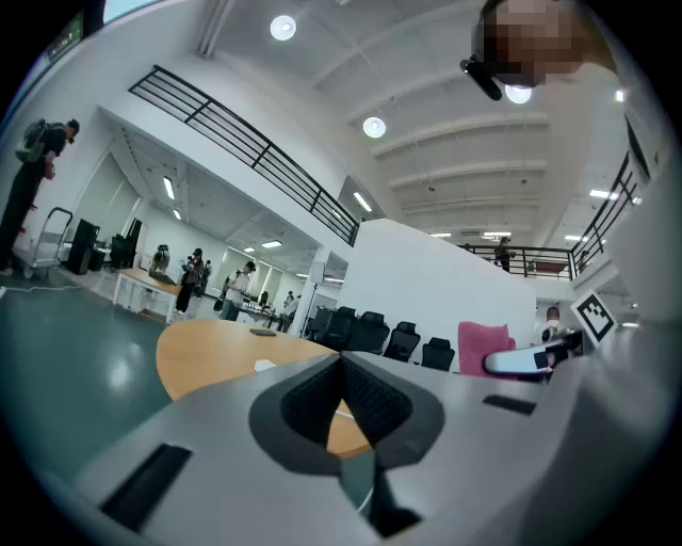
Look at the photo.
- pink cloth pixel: (483, 344)
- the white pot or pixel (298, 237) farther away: can't see any white pot
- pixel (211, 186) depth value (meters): 2.55
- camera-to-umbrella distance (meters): can't see any umbrella
